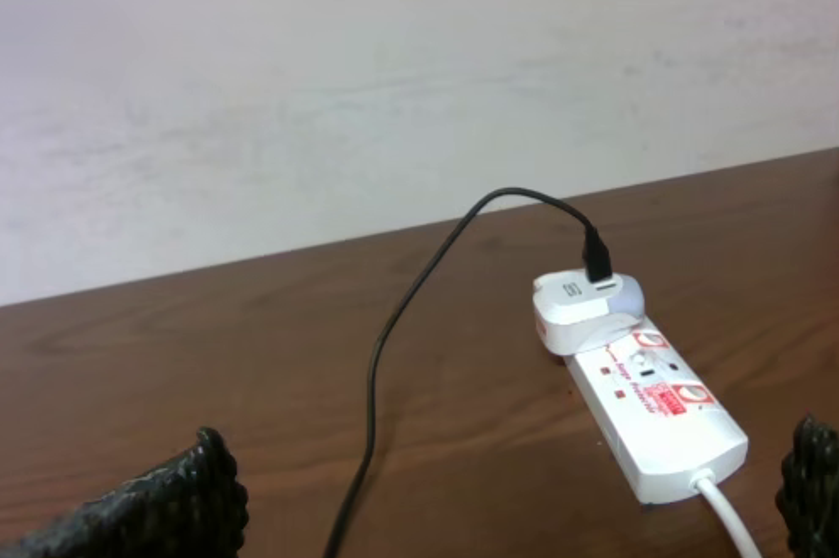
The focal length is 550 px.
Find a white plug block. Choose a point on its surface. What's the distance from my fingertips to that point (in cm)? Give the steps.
Where the fingertips would meet: pixel (501, 491), depth ≈ 9.5 cm
White plug block: pixel (674, 437), depth ≈ 28.1 cm
Forward = object depth − fingertip depth = 28.1 − 9.5 = 18.6 cm
Right of the fingertips ≈ 8.8 cm
Down from the fingertips ≈ 4.1 cm
Total distance = √(forward² + right² + down²) = √(18.6² + 8.8² + 4.1²) = 21.0 cm
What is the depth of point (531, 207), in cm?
63.0
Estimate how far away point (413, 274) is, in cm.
52.4
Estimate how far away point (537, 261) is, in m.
0.516
